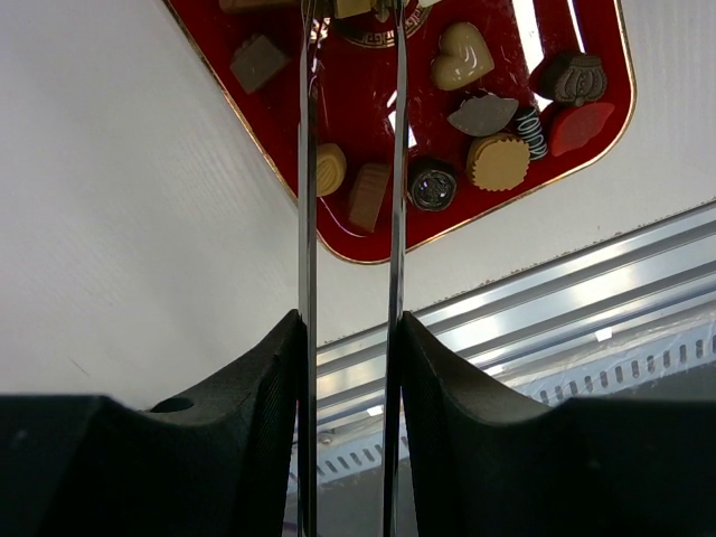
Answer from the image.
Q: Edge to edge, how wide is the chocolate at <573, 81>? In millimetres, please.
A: About 29 millimetres, judging by the image.
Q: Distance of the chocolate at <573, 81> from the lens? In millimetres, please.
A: 200 millimetres, roughly.
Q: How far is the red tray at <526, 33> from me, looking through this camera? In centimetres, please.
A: Roughly 20.3 centimetres from the viewpoint.
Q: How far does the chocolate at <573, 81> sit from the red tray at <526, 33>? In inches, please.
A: 1.2 inches or so.
